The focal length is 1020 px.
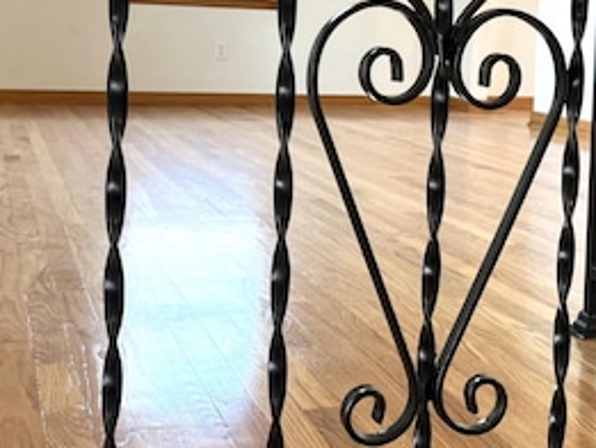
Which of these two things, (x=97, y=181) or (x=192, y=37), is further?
(x=192, y=37)

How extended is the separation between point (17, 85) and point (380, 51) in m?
5.57

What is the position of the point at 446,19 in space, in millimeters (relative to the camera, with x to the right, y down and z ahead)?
(113, -156, 768)

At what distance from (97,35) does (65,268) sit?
13.6ft

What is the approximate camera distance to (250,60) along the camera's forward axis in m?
6.39

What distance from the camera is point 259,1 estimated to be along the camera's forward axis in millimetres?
6328

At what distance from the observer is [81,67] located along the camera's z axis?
6121 mm

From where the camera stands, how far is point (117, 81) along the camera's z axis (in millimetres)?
750

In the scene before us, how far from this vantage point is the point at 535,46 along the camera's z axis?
6429 millimetres

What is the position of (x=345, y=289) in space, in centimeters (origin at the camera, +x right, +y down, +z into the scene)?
(10, 13, 208)

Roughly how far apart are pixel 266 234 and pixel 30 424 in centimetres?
129

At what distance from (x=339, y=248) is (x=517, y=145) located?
2.55 m

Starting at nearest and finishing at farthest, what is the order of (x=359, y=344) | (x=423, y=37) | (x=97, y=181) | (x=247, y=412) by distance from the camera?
1. (x=423, y=37)
2. (x=247, y=412)
3. (x=359, y=344)
4. (x=97, y=181)

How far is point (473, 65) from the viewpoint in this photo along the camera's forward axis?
6417 millimetres

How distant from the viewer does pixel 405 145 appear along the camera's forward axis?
4635 mm

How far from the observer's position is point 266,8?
6.33 metres

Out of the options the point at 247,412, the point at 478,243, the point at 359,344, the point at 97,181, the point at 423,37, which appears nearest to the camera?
the point at 423,37

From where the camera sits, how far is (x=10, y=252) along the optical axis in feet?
7.57

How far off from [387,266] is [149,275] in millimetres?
507

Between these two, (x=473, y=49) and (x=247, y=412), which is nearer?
(x=247, y=412)

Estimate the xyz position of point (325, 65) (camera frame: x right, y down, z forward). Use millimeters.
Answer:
(177, -1024, 6546)

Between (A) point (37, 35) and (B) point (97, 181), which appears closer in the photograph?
(B) point (97, 181)

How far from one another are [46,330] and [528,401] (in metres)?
0.80
